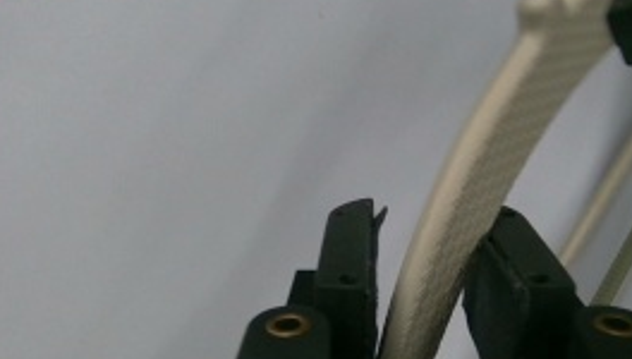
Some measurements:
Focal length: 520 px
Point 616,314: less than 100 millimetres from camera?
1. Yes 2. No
1

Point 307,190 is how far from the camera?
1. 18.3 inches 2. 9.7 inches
2

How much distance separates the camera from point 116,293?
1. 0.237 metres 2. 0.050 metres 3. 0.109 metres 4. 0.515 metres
1

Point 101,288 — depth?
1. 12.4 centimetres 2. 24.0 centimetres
2

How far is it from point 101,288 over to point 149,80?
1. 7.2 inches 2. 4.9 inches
2

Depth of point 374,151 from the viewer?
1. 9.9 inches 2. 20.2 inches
1

